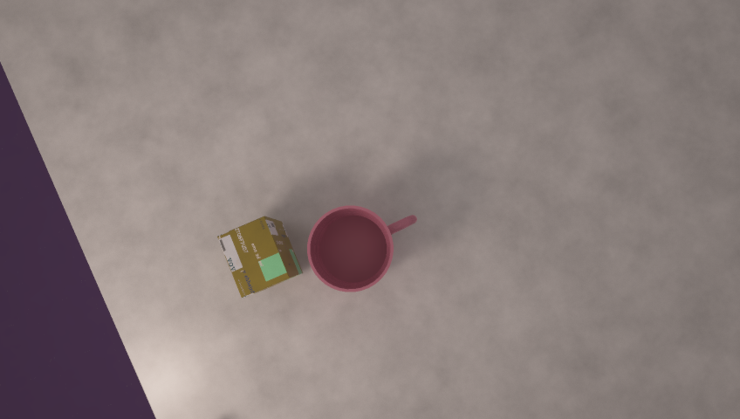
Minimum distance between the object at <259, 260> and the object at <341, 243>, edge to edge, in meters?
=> 0.025
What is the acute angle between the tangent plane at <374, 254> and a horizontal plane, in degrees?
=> 0
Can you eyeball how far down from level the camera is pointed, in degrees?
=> 84
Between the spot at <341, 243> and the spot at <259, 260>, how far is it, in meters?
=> 0.116
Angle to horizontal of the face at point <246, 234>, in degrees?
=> 0
